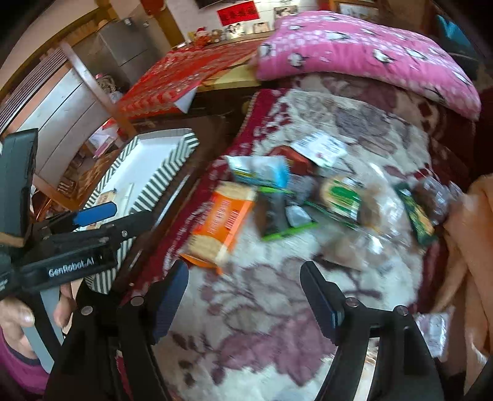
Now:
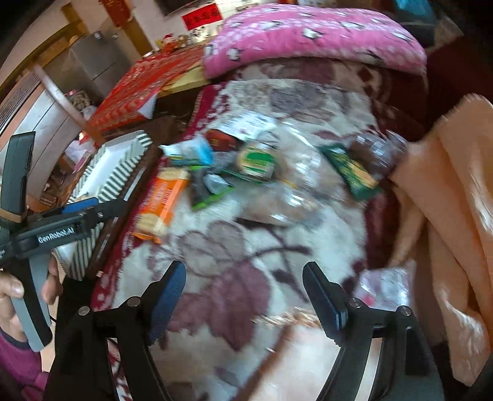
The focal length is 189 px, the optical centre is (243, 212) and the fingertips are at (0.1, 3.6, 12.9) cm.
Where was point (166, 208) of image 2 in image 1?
[231, 234]
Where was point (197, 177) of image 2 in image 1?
[274, 205]
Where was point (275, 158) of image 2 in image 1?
[361, 199]
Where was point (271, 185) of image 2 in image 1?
[358, 229]
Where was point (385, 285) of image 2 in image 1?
[432, 327]
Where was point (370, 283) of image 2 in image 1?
[421, 325]
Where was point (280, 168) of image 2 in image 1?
[369, 212]
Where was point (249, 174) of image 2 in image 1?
[336, 213]
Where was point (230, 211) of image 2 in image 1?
[307, 247]
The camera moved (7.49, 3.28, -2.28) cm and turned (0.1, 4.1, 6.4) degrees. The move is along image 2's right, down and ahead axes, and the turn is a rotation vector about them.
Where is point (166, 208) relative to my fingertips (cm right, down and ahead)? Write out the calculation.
Same point in image 1: (231, 234)
Lens distortion: too large to triangulate
Estimated depth ≈ 23.5 cm
Right of the camera ≈ -10.2 cm
Down from the camera ≈ -0.5 cm
Offset = (right, down, depth) − fingertips = (-10.2, -0.5, 23.5) − (0.1, 3.6, 12.9) = (-10.3, -4.1, 10.6) cm
Between the fingers? no
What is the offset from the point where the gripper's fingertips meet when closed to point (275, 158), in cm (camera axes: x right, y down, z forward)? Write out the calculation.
Same point in image 1: (361, 199)
Lens distortion: too large to triangulate
Estimated depth ≈ 19.9 cm
Right of the camera ≈ 3.5 cm
Down from the camera ≈ -5.9 cm
Offset = (right, down, depth) − fingertips = (3.5, -5.9, 19.9) − (0.1, 3.6, 12.9) = (3.4, -9.5, 7.0) cm
Between the fingers? no
